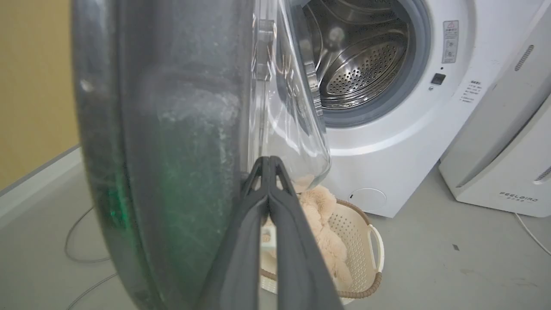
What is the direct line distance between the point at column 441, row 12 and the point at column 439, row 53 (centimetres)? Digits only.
7.7
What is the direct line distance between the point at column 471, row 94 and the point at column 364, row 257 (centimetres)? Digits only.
42.6
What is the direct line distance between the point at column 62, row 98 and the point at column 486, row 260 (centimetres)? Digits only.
151.2
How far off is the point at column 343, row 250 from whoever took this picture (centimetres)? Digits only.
51.2
